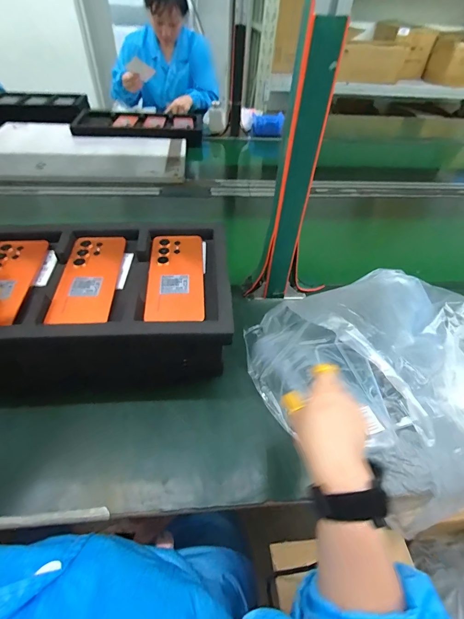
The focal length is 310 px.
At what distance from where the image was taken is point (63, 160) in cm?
93.3

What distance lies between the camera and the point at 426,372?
0.427 metres

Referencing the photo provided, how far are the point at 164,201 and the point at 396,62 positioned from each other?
1.947m

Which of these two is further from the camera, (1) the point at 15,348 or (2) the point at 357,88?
(2) the point at 357,88

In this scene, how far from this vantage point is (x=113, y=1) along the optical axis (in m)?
1.698

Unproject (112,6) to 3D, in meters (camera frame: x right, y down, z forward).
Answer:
(-0.665, -1.687, 1.720)

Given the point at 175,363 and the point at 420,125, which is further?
the point at 420,125

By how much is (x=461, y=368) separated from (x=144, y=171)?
93.7 centimetres

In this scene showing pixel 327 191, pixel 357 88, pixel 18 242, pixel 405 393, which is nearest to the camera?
pixel 405 393

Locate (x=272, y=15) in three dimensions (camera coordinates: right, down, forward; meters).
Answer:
(0.220, -1.601, 1.687)

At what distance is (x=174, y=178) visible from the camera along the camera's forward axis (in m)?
0.955

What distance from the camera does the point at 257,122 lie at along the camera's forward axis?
131.7 cm

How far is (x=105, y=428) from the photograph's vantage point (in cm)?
46.4

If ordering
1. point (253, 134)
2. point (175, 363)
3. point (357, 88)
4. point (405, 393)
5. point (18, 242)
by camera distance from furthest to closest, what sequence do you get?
1. point (357, 88)
2. point (253, 134)
3. point (18, 242)
4. point (175, 363)
5. point (405, 393)

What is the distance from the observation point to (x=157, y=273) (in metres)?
0.447

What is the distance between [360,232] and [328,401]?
855mm

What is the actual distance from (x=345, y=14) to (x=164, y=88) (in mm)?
1401

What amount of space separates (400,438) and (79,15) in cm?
250.4

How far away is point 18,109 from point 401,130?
85.90 inches

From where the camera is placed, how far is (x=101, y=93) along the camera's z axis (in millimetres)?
2183

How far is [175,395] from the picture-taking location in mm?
474

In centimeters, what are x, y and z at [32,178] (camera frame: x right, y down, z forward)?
(-57.8, -37.9, 89.8)

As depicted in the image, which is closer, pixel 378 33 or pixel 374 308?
pixel 374 308
